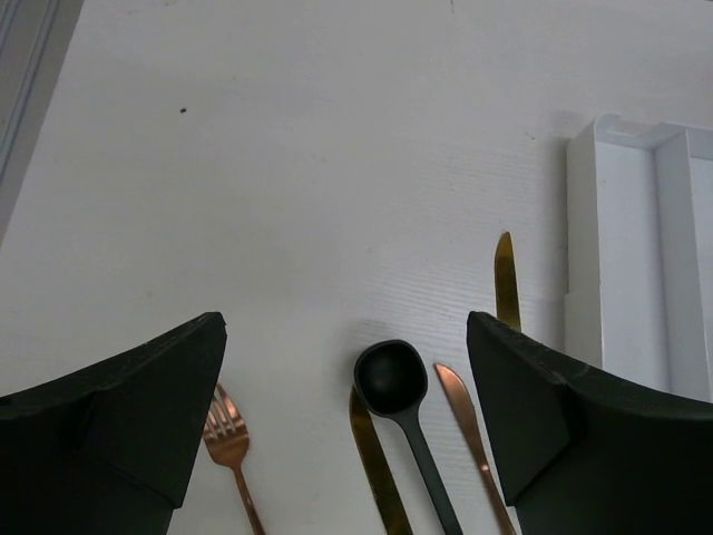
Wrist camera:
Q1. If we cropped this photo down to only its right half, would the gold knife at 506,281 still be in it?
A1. Yes

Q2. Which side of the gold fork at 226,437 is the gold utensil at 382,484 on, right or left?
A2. Right

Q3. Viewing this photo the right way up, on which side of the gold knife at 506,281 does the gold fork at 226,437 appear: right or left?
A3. Left

